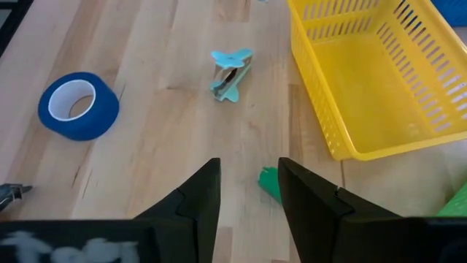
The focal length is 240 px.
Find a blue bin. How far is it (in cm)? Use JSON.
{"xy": [456, 20], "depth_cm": 24.2}
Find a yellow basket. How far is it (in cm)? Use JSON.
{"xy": [378, 48], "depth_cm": 24.3}
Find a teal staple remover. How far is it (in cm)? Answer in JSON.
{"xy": [232, 63], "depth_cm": 20.1}
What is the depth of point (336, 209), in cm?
6.5
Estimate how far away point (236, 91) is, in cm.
23.2
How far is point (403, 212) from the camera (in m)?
0.183
